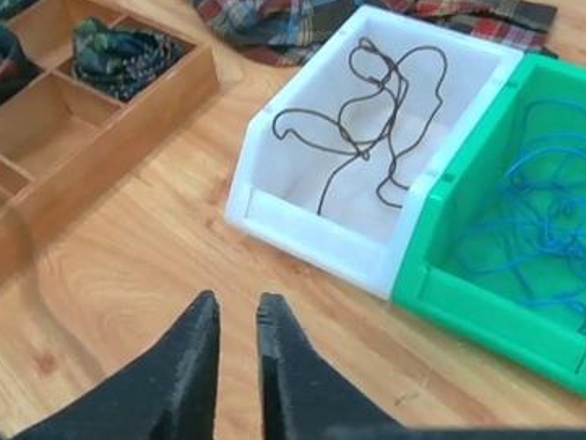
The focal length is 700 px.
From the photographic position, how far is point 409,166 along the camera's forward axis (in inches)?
19.46

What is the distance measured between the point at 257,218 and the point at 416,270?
0.107 metres

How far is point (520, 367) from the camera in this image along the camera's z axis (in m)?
0.399

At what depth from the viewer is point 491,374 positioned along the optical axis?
399mm

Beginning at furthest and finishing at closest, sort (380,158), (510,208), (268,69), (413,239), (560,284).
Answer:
(268,69) > (380,158) > (510,208) > (560,284) > (413,239)

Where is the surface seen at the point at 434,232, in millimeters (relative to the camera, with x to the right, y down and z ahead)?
(77, 7, 385)

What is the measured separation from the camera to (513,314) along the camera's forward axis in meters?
0.371

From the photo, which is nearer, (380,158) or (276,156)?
(276,156)

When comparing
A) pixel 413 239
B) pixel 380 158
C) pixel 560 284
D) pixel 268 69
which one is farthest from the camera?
pixel 268 69

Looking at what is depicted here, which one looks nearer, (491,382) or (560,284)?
(491,382)

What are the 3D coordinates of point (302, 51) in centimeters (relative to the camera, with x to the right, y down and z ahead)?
(0.8, -14.1, 58.2)

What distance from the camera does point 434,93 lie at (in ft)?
1.586

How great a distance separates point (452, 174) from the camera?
1.283ft

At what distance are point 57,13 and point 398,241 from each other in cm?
39.8

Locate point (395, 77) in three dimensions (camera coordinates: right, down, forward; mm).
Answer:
(71, -100, 489)

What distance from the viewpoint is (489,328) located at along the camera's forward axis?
0.377 metres

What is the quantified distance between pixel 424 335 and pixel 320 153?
5.99 inches

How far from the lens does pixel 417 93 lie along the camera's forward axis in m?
0.488

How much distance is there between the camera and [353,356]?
16.29 inches

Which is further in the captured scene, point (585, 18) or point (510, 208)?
point (585, 18)

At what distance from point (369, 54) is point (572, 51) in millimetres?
189

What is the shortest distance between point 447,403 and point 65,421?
0.339 metres

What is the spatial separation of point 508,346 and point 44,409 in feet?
0.876
